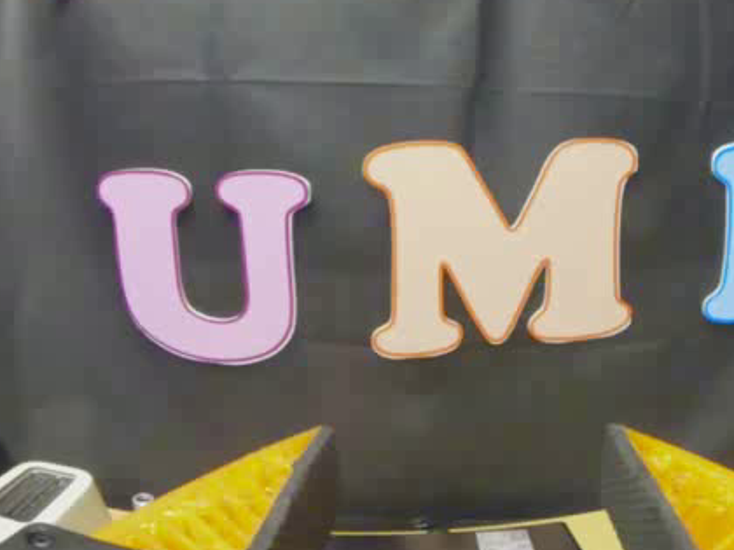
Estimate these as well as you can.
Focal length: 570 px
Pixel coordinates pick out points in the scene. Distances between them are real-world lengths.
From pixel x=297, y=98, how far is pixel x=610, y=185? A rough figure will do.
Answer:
443 millimetres
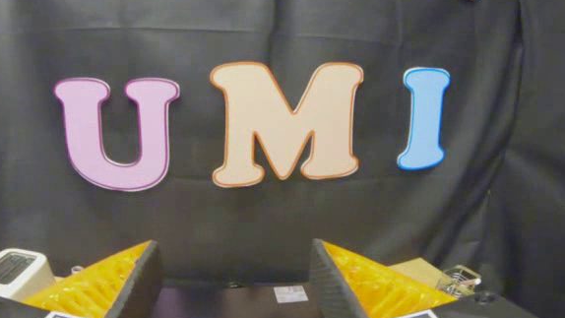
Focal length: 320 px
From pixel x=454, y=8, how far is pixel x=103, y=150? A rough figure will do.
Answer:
1101 millimetres
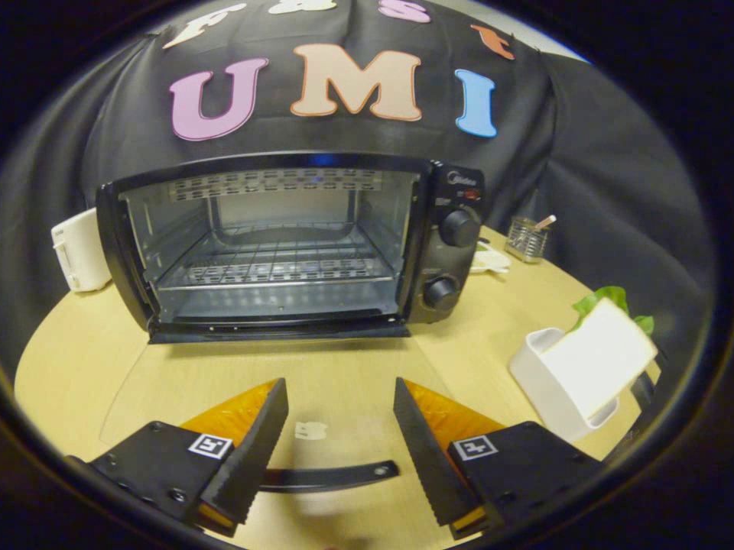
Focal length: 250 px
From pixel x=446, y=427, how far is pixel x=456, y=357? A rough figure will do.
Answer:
162 millimetres
